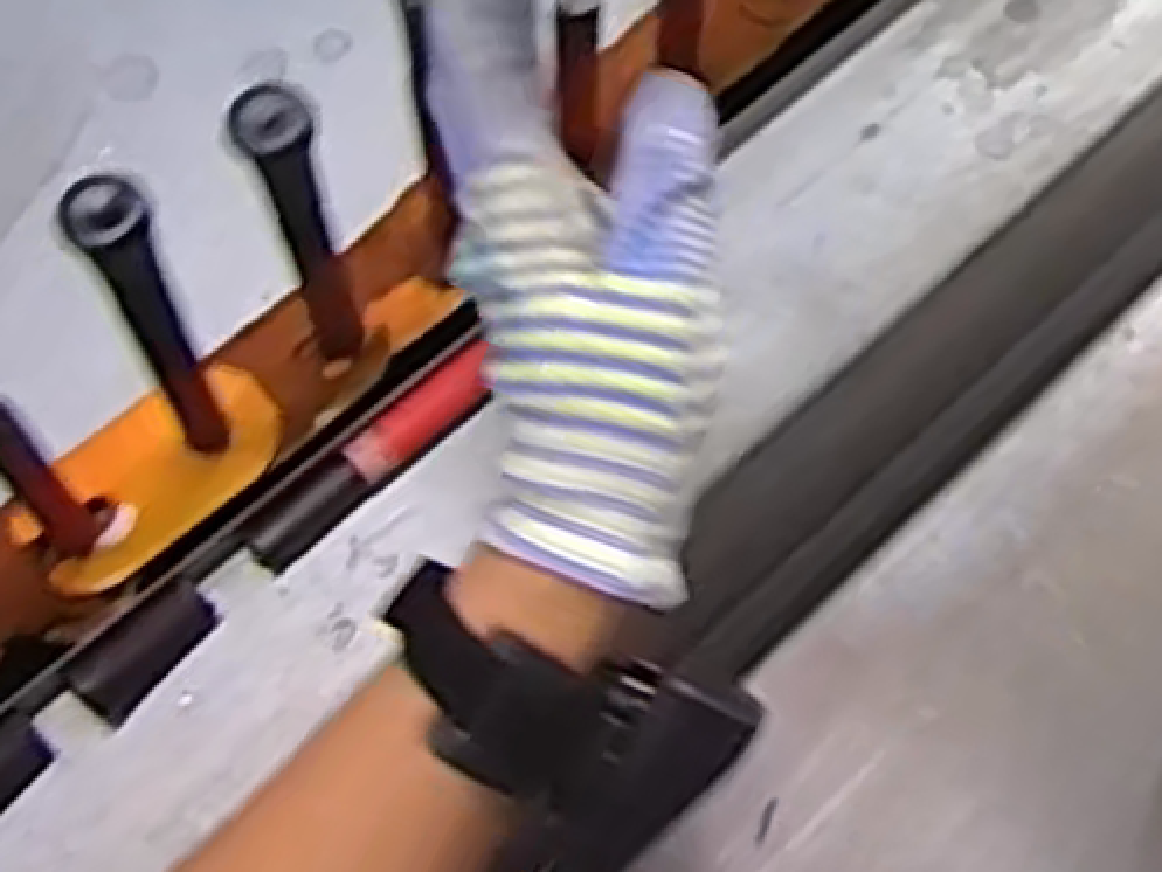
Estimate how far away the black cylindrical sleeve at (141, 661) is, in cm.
54.1
